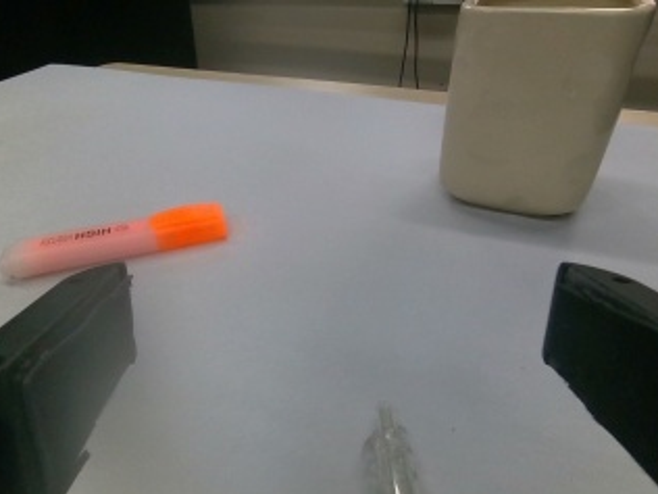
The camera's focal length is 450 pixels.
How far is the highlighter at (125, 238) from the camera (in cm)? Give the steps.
Physical size: about 12.0 cm
Edge pixels: (0, 265), (226, 218)
Size in pixels = sqrt((226 - 0)^2 + (265 - 218)^2) = 231 px
Distance from the camera = focal length * physical size / size in pixels = 450 * 12.0 / 231 = 23.4 cm
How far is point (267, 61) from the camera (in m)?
1.62
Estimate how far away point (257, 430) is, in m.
0.16
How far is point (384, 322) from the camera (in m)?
0.20
